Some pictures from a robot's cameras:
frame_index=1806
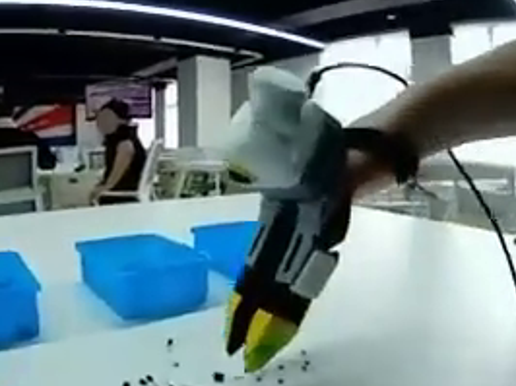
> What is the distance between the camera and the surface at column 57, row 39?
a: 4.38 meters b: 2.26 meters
a
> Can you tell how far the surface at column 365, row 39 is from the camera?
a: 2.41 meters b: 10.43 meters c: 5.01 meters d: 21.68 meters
c
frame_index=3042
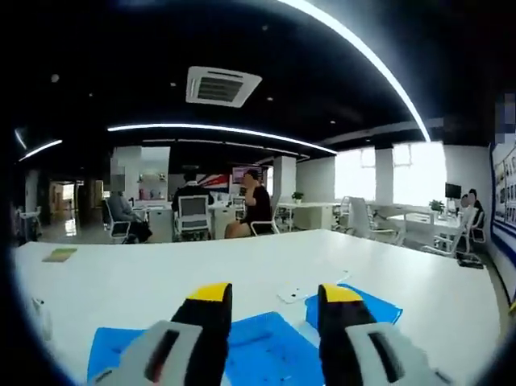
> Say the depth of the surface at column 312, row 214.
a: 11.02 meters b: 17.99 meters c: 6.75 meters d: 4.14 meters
d
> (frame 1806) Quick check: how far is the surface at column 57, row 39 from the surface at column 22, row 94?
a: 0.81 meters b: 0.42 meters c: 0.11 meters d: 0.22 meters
a
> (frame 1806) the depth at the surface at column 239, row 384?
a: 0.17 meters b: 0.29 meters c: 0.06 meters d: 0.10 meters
b
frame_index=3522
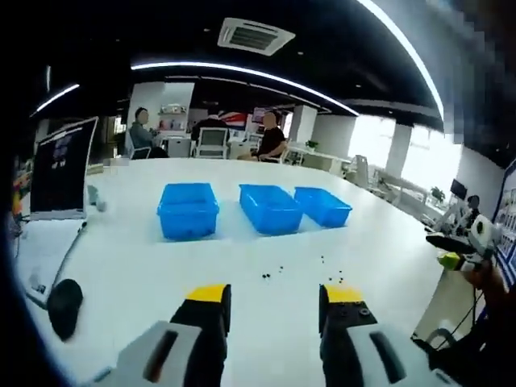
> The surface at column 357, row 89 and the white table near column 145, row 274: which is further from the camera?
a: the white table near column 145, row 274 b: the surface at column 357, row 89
b
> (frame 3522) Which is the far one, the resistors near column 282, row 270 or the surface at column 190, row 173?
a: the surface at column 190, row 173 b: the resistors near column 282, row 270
a
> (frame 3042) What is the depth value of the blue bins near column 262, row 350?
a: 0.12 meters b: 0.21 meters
b
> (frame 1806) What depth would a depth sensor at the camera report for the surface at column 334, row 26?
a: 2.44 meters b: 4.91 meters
b
